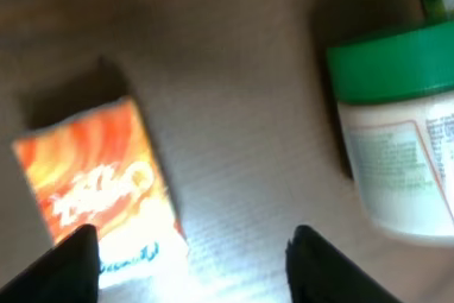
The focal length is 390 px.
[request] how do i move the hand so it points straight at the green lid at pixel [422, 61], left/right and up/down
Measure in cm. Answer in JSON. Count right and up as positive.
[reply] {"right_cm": 8.3, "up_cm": 2.8}
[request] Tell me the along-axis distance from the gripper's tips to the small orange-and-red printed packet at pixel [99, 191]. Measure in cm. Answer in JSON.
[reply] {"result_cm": 5.7}
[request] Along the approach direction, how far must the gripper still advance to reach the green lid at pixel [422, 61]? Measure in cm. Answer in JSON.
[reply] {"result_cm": 5.9}
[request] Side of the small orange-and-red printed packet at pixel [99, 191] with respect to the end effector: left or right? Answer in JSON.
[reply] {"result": "left"}
